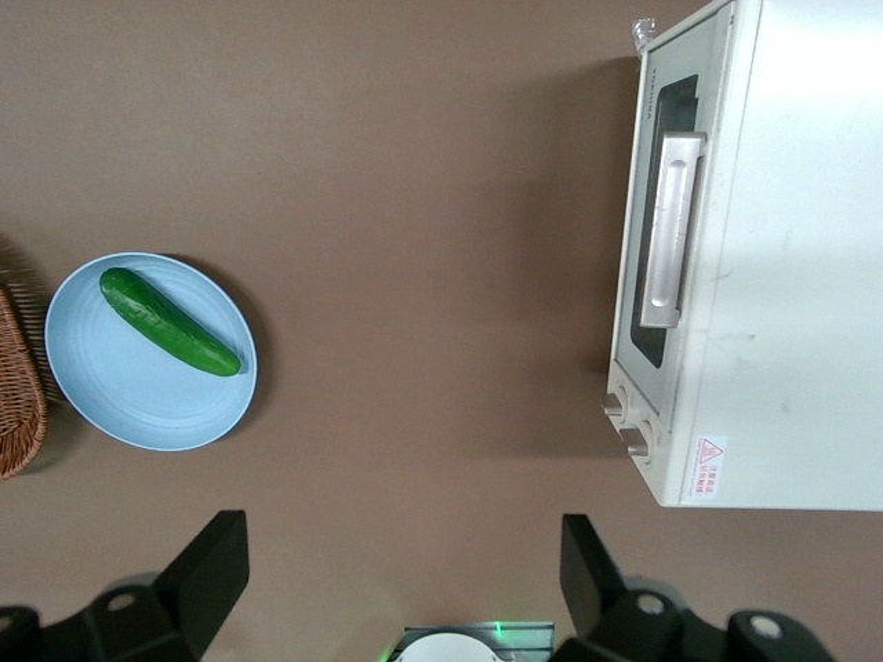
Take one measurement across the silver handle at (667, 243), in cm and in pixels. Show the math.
Actual size ≈ 13.2 cm
Edges: (655, 328), (684, 133)
Size in the image = sqrt((684 - 655)^2 + (328 - 133)^2) = 197 px
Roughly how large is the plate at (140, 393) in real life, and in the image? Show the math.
Actual size ≈ 22.5 cm
Edges: (73, 273), (230, 430)
Size in the image = sqrt((230 - 73)^2 + (430 - 273)^2) = 222 px
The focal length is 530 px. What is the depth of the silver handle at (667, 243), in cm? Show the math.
Distance = focal length * actual size / size in the image = 530 * 13.2 / 197 = 35.5 cm
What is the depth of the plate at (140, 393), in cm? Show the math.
Distance = focal length * actual size / size in the image = 530 * 22.5 / 222 = 53.7 cm
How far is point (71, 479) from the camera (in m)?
0.632
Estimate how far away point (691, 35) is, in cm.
38.0
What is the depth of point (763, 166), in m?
0.330
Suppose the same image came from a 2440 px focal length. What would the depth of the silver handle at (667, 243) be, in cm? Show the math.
Distance = focal length * actual size / size in the image = 2440 * 13.2 / 197 = 163.5 cm
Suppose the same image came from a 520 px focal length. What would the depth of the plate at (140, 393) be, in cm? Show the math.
Distance = focal length * actual size / size in the image = 520 * 22.5 / 222 = 52.7 cm
